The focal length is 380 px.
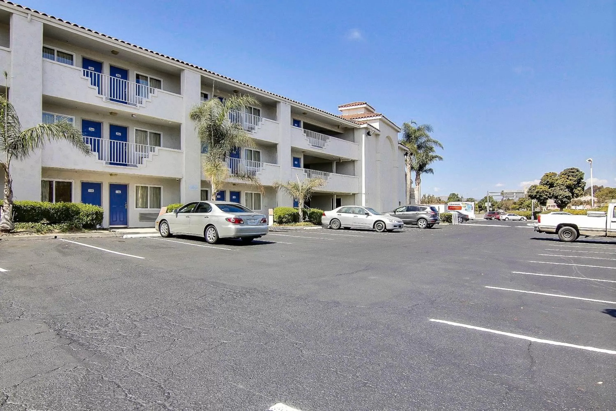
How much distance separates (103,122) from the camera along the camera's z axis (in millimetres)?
19016

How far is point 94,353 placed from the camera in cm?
371

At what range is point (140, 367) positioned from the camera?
342 centimetres

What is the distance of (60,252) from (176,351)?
8.14 m

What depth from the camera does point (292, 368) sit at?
347 cm

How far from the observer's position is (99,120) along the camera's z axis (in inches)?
742

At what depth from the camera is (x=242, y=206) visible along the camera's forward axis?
45.4 ft

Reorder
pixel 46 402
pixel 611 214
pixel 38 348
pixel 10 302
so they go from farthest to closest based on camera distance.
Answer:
pixel 611 214, pixel 10 302, pixel 38 348, pixel 46 402

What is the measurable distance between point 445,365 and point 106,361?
10.5 feet

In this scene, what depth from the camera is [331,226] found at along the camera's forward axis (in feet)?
80.1

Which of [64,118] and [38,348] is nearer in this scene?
[38,348]

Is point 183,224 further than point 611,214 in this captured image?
No

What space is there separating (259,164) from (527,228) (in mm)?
23372

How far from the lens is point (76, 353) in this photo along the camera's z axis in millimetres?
3697

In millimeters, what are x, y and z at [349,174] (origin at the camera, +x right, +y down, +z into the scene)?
(3954, -2944, 35656)

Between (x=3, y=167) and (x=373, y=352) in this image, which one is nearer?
(x=373, y=352)

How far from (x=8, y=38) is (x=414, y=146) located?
124 feet

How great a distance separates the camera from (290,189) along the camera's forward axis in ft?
82.1

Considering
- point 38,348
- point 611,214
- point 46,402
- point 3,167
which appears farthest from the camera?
point 611,214

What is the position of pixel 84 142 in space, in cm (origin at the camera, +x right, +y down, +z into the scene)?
(-1001, -283, 1691)

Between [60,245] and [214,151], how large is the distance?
9.20 meters

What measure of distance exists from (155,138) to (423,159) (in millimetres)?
32090

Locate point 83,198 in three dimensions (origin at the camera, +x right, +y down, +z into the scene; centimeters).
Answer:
(-1097, -36, 1839)
